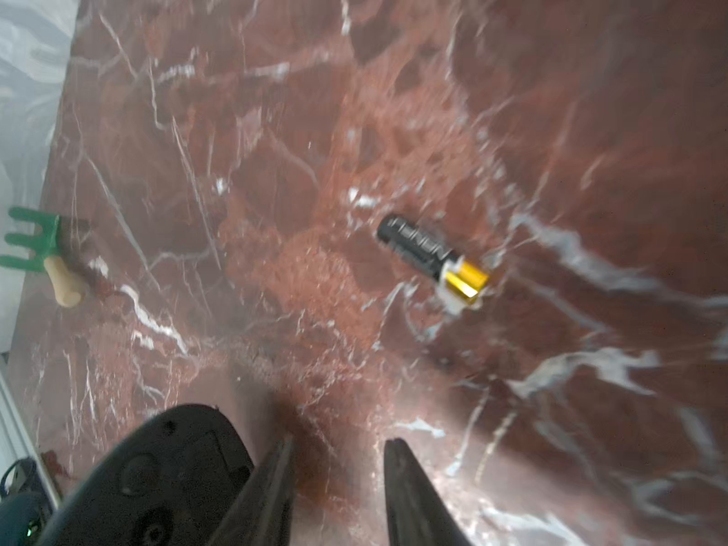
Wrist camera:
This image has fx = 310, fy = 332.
Verify: the spot at column 522, row 362 has smaller depth from the camera than the spot at column 194, row 144. Return JSON.
Answer:
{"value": true}
Work out whether the spot at column 36, row 154 or the spot at column 542, row 61 is the more distant one. Return JSON.
Answer:
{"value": "spot at column 36, row 154"}
Distance of the spot at column 476, row 116 from the lens (centimeters)? Return JSON.
Answer:
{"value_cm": 13.6}
Work out how far the spot at column 194, row 144 is from the spot at column 542, row 61. [centimeters] Return JSON.
Answer:
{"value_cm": 22.4}
depth from camera for the spot at column 640, row 221
[centimeters] Return JSON.
Answer:
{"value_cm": 11.0}
Tell me how far it is between the spot at column 36, row 154 and the spot at column 640, row 221. [centimeters] Return JSON.
Answer:
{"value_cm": 66.8}
How much distance separates the camera from the spot at column 597, row 412 (centimeters)? Return JSON.
Answer:
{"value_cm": 11.1}
How long would a straight line from the spot at column 597, row 412 to the spot at column 476, row 116 be (centimeters)? Return JSON.
Answer:
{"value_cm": 11.4}
